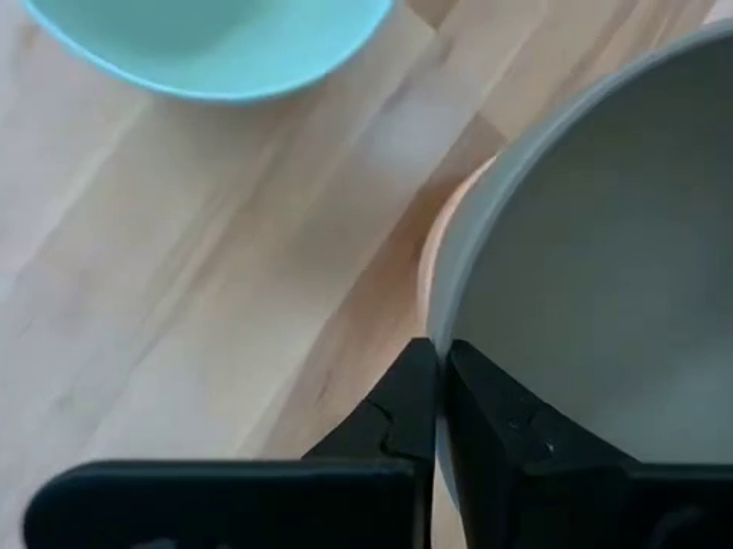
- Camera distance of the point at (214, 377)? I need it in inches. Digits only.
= 10.5
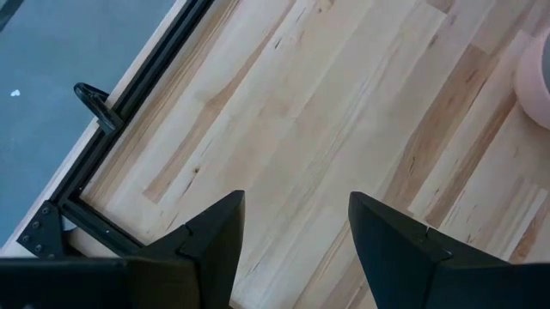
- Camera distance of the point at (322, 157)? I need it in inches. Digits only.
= 14.1
